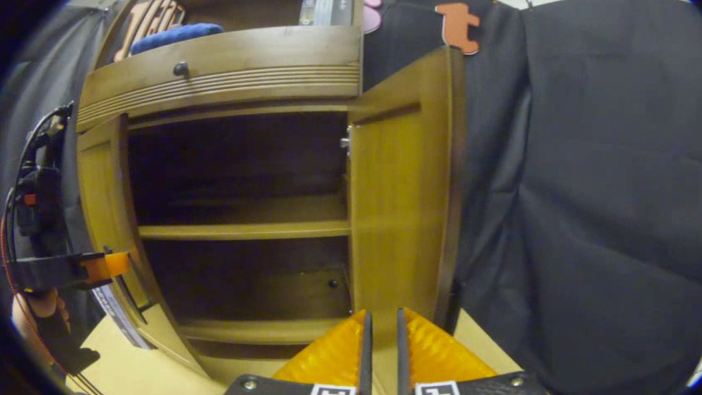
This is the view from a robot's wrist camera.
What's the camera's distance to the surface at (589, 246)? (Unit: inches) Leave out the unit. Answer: 23
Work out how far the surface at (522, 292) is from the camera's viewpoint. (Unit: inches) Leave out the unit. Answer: 34
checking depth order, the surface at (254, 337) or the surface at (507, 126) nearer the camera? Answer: surface at (254, 337)
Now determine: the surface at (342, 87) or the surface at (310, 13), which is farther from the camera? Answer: surface at (310, 13)
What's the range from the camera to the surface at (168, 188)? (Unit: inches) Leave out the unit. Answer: 27
